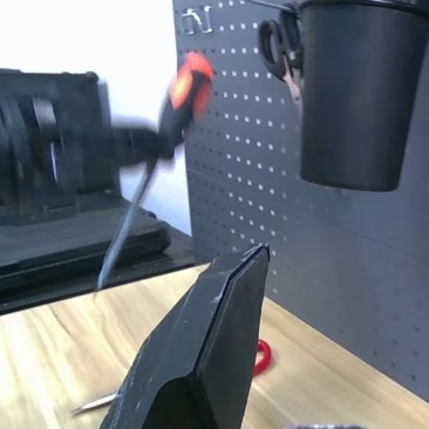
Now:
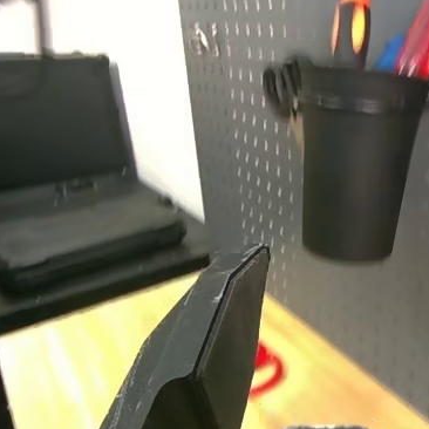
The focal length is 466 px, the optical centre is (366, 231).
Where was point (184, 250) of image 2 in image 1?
[167, 259]
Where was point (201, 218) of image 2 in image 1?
[186, 231]
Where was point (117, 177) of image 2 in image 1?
[100, 195]
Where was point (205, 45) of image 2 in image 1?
[197, 26]
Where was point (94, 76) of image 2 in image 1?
[81, 95]
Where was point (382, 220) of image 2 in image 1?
[390, 139]
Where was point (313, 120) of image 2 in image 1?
[314, 23]
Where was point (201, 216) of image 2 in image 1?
[187, 229]
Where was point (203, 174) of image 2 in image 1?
[190, 166]
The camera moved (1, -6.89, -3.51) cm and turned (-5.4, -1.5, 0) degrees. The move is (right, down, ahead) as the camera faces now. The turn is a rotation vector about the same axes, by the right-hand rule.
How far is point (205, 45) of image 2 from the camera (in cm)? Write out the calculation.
In image 1: (197, 26)
Lens distortion: small
Corrected for the turn = (197, 26) rotated by (5.4, 1.5, 0) degrees = (203, -27)
Disparity in y = -27 − 45 = -72 px
Pixels from centre = -27 − 231 = -258 px
Depth = (focal length × move down − pixels from centre × move ahead) ÷ disparity = (466 × (-6.89) − (-258) × (-3.51)) ÷ (-72) = (-3210.74 − 905.58) ÷ (-72) = -4116.32 ÷ (-72) = 57.2 cm
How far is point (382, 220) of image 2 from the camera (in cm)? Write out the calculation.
In image 1: (390, 139)
Lens distortion: small
Corrected for the turn = (390, 139) rotated by (5.4, 1.5, 0) degrees = (403, 92)
Disparity in y = 92 − 220 = -128 px
Pixels from centre = 92 − 231 = -139 px
Depth = (focal length × move down − pixels from centre × move ahead) ÷ disparity = (466 × (-6.89) − (-139) × (-3.51)) ÷ (-128) = (-3210.74 − 487.89) ÷ (-128) = -3698.63 ÷ (-128) = 28.9 cm
